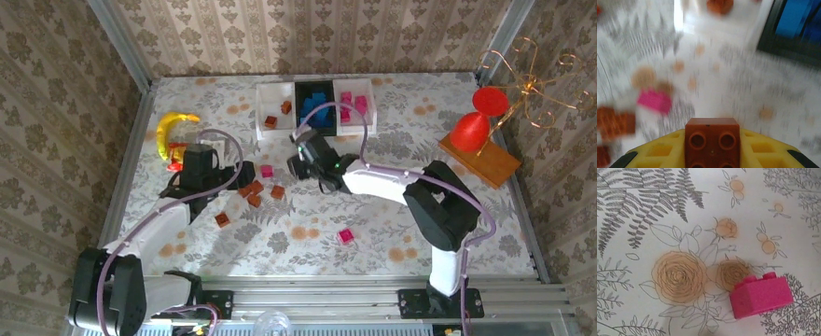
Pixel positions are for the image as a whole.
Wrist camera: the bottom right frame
Test: the magenta brick seen at (761, 294) width greater than 1 cm? Reply YES or NO.
YES.
Looking at this picture, how long is the magenta brick seen at (761, 294)? Roughly is fine. Tell me briefly.
4 cm or so.
depth from camera for the magenta brick seen at (761, 294)
Roughly is fine. Tell me briefly.
Approximately 19 cm.
